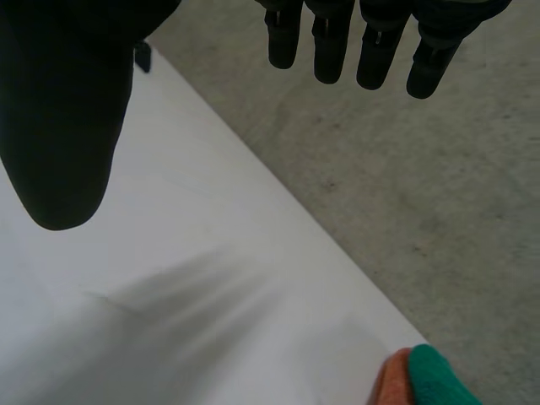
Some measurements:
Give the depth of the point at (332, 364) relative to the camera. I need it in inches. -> 14.4 inches
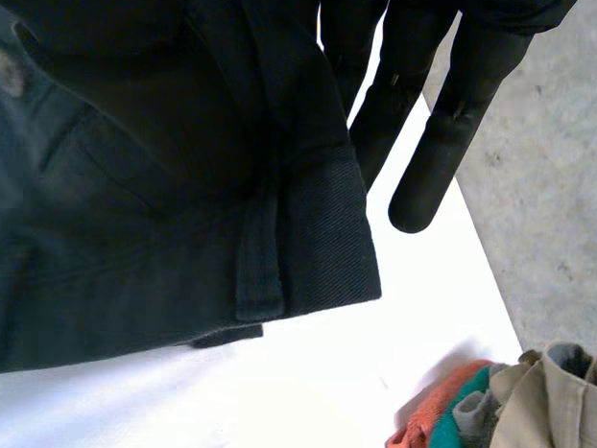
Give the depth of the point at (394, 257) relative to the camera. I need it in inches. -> 18.5 inches
